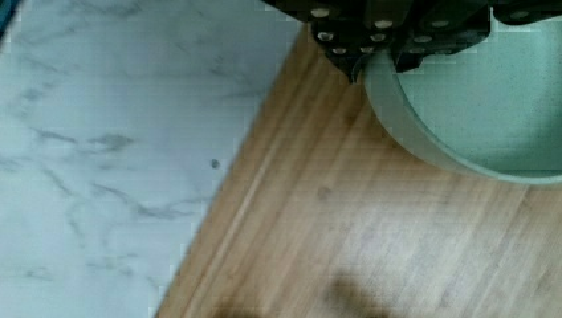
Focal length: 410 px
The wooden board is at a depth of 10.4 in.
